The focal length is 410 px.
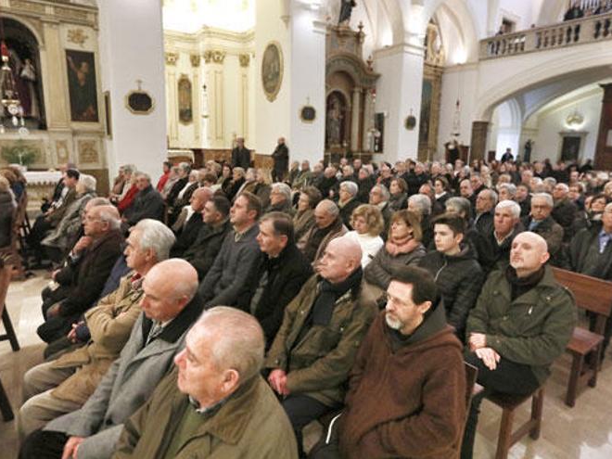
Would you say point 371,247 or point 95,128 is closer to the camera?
point 371,247

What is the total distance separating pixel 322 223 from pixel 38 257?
4.15 meters

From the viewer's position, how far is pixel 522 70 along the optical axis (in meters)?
12.6

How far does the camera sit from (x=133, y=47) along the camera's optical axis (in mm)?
8461

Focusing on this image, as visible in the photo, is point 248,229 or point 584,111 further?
point 584,111

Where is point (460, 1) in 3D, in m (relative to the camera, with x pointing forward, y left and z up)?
(13.57, -5.22, 7.71)

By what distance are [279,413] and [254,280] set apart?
1.64m

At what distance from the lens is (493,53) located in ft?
44.5

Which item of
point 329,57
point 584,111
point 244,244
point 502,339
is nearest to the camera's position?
point 502,339

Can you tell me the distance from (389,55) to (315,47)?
358 centimetres

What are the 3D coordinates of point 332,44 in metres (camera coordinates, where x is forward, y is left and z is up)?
(12.74, -0.84, 5.81)

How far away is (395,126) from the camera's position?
12.9m

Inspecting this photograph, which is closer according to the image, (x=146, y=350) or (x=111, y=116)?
(x=146, y=350)

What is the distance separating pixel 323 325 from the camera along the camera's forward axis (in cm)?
209

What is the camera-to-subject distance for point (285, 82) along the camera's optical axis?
34.1 ft

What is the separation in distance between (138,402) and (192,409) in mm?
500

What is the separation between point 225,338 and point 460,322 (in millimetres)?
1799

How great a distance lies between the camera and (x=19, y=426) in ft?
6.47

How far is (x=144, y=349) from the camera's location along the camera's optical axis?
72.2 inches

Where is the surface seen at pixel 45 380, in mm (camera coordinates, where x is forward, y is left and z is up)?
(2260, 1424, -829)

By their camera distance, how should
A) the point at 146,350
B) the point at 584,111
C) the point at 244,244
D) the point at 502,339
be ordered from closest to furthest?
the point at 146,350 → the point at 502,339 → the point at 244,244 → the point at 584,111

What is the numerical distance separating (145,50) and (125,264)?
24.0 ft

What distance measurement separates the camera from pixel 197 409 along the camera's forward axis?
1390mm
